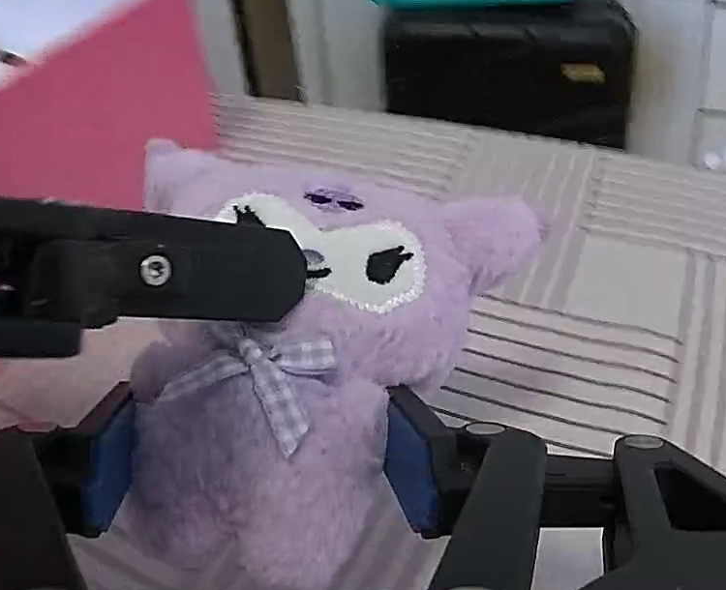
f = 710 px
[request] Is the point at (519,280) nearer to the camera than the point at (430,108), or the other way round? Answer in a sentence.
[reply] The point at (519,280) is nearer.
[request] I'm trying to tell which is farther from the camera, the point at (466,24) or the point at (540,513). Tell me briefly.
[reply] Probably the point at (466,24).
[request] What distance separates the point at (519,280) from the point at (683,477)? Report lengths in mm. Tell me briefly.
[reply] Best guess: 226 millimetres.
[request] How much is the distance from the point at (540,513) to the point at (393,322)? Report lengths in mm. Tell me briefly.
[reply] 68 millimetres
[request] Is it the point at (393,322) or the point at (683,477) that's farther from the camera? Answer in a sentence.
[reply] The point at (393,322) is farther.
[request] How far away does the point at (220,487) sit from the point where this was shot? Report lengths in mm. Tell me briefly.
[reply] Roughly 135 millimetres.
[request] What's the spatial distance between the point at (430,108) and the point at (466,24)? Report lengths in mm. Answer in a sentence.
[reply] It's about 129 millimetres.
